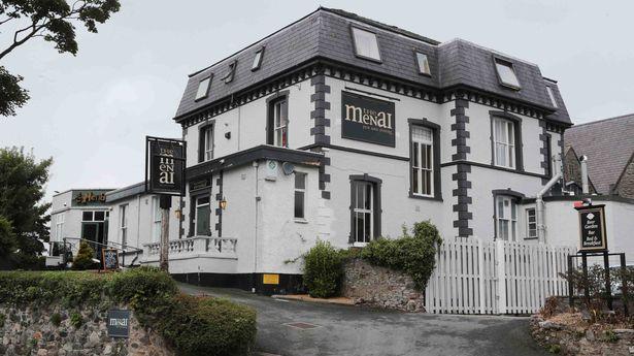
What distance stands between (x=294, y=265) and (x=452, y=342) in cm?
869

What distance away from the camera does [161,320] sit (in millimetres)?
13414

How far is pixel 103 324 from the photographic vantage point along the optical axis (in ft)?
47.3

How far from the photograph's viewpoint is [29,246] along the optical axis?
4006cm

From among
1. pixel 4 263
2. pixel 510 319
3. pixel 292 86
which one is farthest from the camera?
pixel 292 86

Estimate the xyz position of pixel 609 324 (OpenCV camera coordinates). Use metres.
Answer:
(5.45, 2.73, 13.09)

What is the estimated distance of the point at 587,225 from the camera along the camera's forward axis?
48.1 ft

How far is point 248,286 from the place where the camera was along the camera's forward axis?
875 inches

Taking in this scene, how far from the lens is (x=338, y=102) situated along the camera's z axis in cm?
2438

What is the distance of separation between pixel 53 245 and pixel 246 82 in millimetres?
16700

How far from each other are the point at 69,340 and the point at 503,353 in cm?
906

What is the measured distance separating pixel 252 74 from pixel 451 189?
349 inches

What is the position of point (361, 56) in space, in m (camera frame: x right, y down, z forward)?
(1.58, -4.33, 24.98)

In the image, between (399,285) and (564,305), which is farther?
(399,285)

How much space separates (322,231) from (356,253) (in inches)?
105

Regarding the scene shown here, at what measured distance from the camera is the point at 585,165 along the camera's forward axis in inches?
1209

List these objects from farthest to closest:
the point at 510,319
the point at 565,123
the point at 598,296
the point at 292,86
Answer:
the point at 565,123 → the point at 292,86 → the point at 510,319 → the point at 598,296

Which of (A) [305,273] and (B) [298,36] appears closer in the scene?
(A) [305,273]

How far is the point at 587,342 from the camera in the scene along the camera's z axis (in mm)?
13117

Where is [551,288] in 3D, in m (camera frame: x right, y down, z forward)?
(6.94, 3.27, 20.84)

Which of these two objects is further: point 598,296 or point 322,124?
point 322,124

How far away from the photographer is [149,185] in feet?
51.2

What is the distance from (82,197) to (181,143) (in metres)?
27.2
